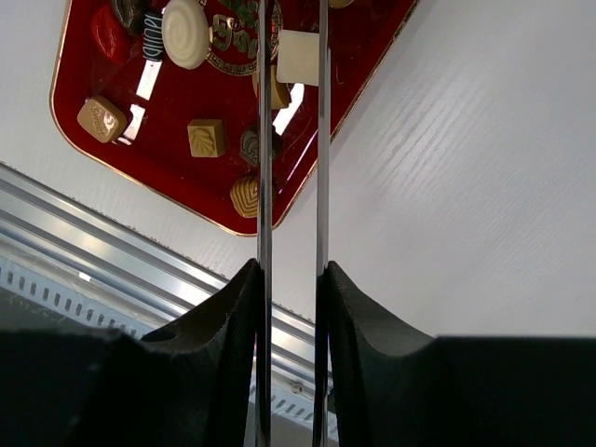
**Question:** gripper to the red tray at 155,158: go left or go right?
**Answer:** Left, no doubt.

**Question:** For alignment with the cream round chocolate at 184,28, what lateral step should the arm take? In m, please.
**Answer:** 0.063 m left to line up with the cream round chocolate at 184,28.

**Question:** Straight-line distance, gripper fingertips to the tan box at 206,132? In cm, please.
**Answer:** The gap is 12.3 cm.

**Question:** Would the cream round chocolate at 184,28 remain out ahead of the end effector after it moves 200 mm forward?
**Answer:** no

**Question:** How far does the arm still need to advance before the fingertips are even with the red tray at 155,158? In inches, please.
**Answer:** 4.6 in or so.

